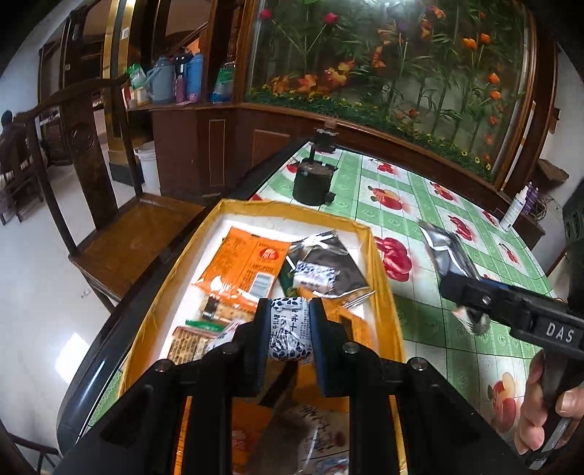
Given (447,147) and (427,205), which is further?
(447,147)

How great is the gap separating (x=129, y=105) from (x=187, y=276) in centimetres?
185.6

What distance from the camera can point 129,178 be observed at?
1649 mm

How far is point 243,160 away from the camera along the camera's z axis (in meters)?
1.420

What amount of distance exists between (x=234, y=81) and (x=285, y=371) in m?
1.478

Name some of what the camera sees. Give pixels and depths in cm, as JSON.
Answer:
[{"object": "small blue-and-white wrapped snack", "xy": [289, 329], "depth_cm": 10.8}]

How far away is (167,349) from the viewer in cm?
14.8

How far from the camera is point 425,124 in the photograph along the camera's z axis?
3.385ft

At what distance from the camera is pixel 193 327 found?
16.2 cm

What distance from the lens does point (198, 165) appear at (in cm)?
132.9

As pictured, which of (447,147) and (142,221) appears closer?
(142,221)

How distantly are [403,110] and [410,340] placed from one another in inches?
52.70

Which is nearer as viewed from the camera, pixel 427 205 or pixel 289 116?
pixel 427 205

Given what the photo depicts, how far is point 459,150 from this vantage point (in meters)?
1.039

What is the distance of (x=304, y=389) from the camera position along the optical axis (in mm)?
116

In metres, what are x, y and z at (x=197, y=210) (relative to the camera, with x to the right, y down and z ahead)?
(-0.326, -0.125, 0.735)

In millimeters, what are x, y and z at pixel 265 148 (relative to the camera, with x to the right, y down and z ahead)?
(-156, -616, 1325)

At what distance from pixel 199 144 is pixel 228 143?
0.193 meters
